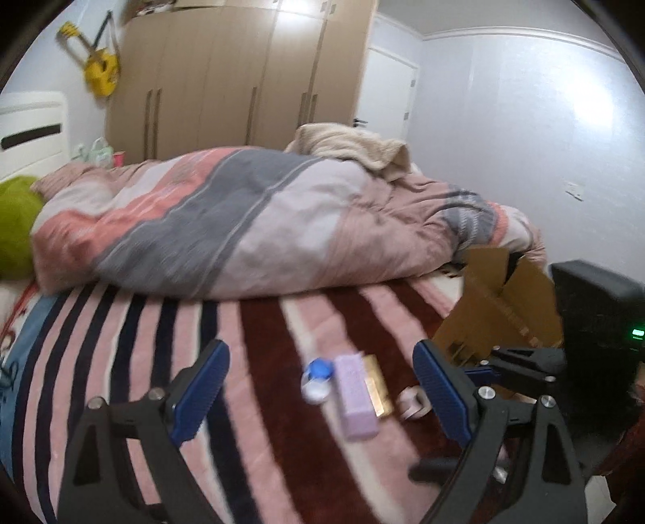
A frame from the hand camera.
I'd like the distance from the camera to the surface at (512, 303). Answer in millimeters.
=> About 328 millimeters
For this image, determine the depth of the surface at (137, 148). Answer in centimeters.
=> About 135.3 centimeters
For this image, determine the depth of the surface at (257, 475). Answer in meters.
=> About 0.178 meters
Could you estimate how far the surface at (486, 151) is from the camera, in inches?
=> About 65.9 inches
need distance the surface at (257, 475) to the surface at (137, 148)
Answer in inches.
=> About 85.3 inches
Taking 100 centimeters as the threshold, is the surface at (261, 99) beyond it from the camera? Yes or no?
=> Yes
